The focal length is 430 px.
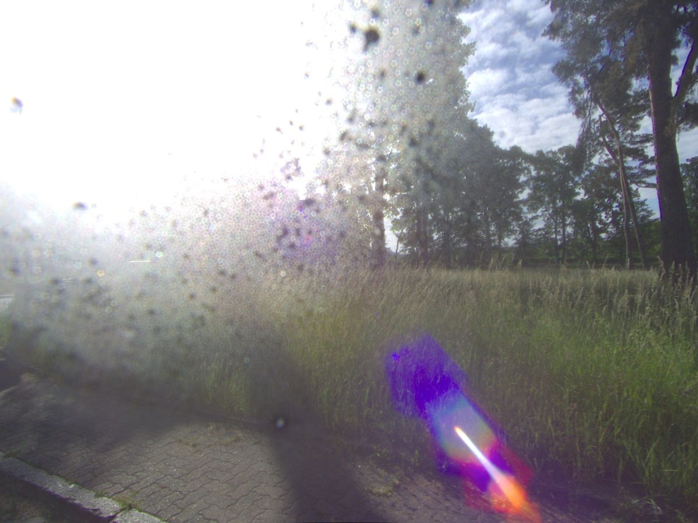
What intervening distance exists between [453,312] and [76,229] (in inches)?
2288

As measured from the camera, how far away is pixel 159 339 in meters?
5.55

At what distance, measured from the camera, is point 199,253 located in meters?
17.6

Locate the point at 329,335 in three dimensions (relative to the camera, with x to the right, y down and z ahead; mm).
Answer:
(-232, 824, 4939)

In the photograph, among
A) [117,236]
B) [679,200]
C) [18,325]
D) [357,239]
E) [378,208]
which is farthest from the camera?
[117,236]

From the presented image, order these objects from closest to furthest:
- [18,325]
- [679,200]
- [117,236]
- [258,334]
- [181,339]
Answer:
[258,334] < [181,339] < [18,325] < [679,200] < [117,236]

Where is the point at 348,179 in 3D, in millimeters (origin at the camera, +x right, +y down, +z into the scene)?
(-14, -3554, 19387)

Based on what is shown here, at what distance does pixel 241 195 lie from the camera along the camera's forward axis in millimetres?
27185

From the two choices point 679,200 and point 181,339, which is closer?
point 181,339

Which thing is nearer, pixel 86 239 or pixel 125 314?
pixel 125 314

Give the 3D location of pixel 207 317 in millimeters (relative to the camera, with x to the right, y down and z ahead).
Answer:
(-1993, 754, 5980)

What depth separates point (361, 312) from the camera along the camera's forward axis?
4.66 metres

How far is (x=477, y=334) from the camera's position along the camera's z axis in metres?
4.00

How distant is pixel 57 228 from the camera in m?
53.3

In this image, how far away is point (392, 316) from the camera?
4448 millimetres

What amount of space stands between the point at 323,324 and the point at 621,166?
48170 millimetres

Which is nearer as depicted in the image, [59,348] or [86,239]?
[59,348]

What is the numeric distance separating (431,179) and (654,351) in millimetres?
15650

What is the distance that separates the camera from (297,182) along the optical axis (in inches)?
1762

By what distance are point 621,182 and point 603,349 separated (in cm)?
4646

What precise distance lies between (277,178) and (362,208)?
409 cm

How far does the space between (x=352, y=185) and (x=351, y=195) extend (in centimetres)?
365

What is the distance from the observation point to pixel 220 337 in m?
5.18
